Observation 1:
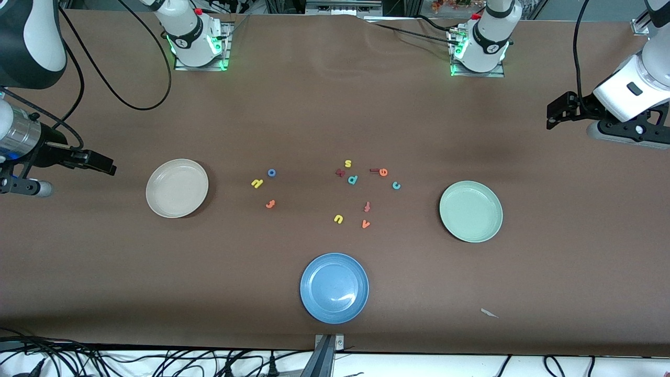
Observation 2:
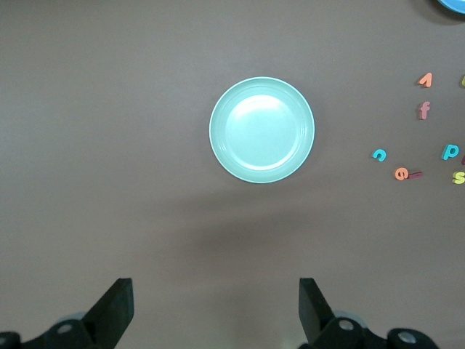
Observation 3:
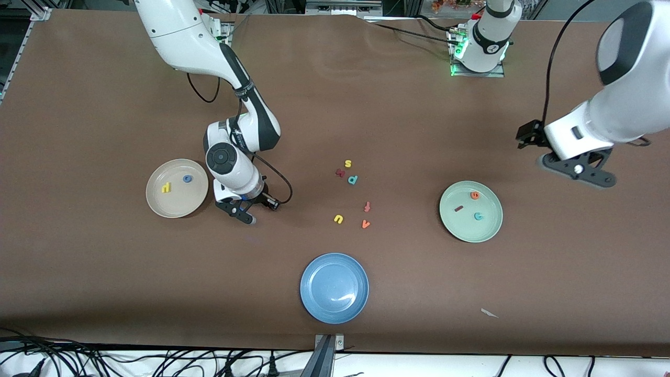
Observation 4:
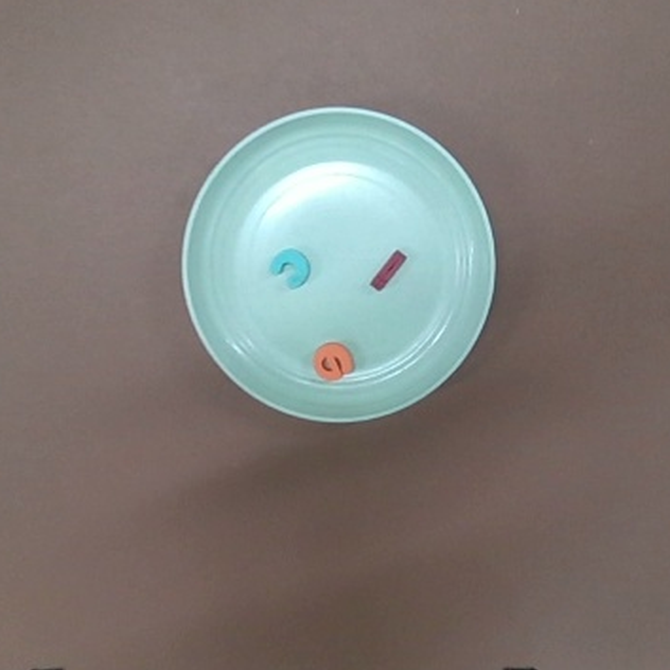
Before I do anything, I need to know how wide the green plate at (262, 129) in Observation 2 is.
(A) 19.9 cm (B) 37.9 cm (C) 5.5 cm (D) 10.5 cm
(A) 19.9 cm
